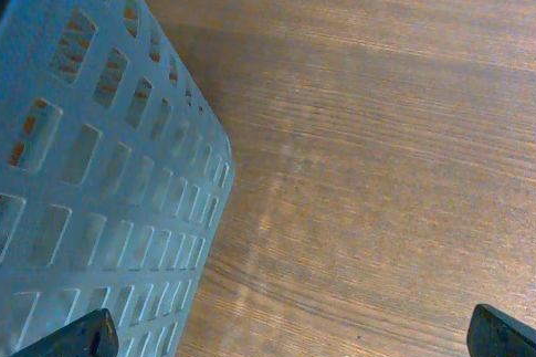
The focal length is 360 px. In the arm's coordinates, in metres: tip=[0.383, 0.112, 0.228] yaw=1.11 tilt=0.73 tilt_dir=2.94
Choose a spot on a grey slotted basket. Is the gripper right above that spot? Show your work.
Grey slotted basket: pixel (86, 158)
Going straight down, the gripper lands at: (352, 302)
Gap right in the image ≈ -0.100 m
Gap up in the image ≈ 0.065 m
Image right, in the arm's axes = (cos(yaw), sin(yaw)) = (cos(1.11), sin(1.11)) = (0.445, 0.896)
Image up, in the arm's axes = (-sin(yaw), cos(yaw)) = (-0.896, 0.445)
Move = gap right × image right + gap up × image up = -0.100 × (0.445, 0.896) + 0.065 × (-0.896, 0.445) = (-0.103, -0.061) m
New position = tip + move = (0.383, 0.112) + (-0.103, -0.061) = (0.280, 0.051) m
Length of the move = √((-0.103)² + (-0.061)²) = 0.120 m
Lined up (within 0.02 m)? 0.120 ≥ 0.02, so no
